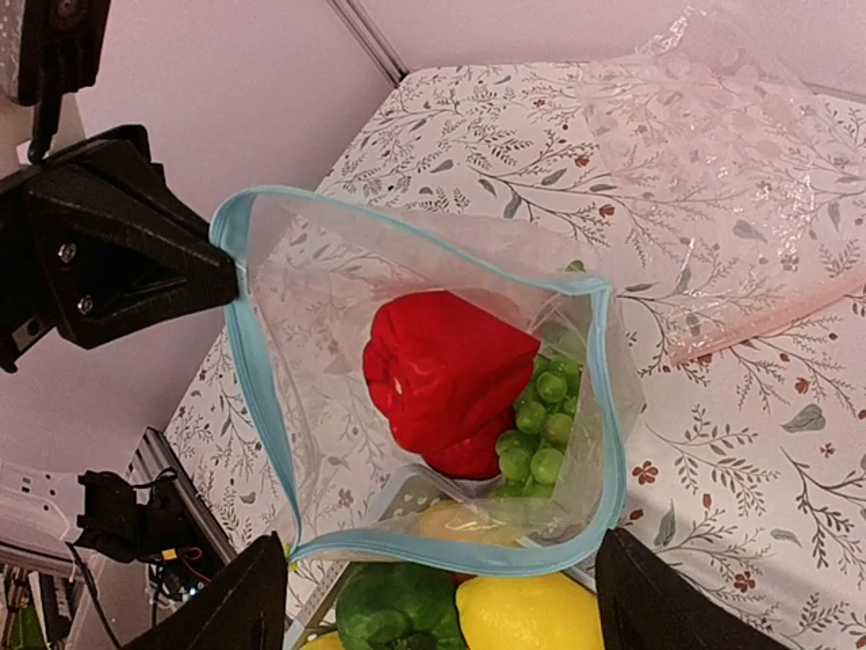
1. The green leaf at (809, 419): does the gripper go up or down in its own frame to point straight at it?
down
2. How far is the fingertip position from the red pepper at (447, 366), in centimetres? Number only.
11.5
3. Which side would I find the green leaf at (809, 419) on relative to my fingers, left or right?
right
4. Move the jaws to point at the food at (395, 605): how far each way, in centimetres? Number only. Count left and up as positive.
+2.1, -13.2
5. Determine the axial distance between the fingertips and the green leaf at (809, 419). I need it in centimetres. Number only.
12.2
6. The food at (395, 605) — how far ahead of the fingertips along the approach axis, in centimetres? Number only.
6.2
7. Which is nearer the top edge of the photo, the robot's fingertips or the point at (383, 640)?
the robot's fingertips
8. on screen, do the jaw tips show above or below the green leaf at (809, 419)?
below
